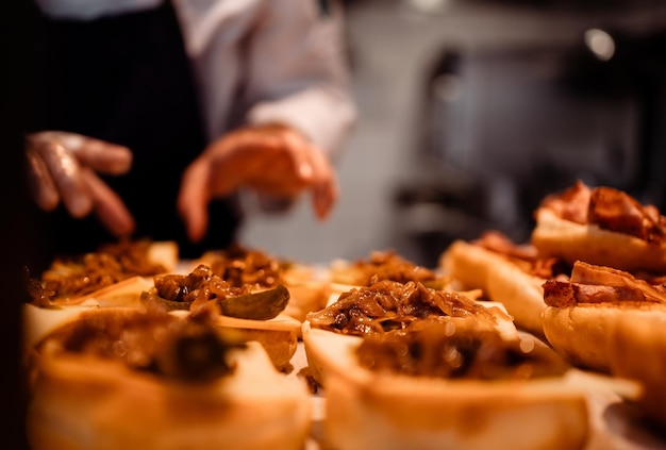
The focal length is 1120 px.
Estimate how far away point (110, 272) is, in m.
0.638
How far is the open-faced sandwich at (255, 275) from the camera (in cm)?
62.8
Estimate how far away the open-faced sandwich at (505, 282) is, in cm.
66.5
